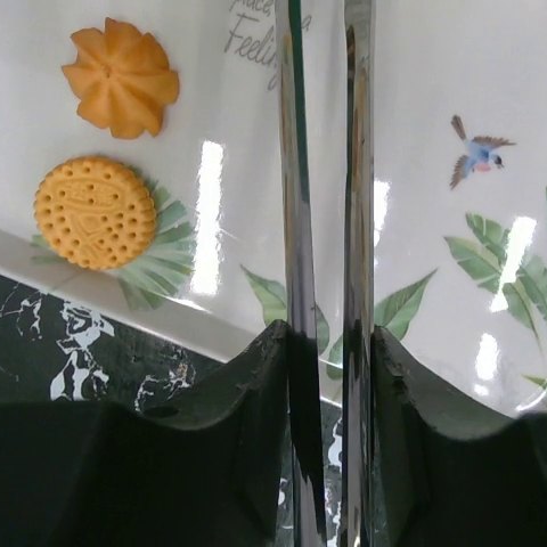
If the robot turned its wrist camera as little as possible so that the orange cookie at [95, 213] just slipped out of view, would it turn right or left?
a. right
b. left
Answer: a
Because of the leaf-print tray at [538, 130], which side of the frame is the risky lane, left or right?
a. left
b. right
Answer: b
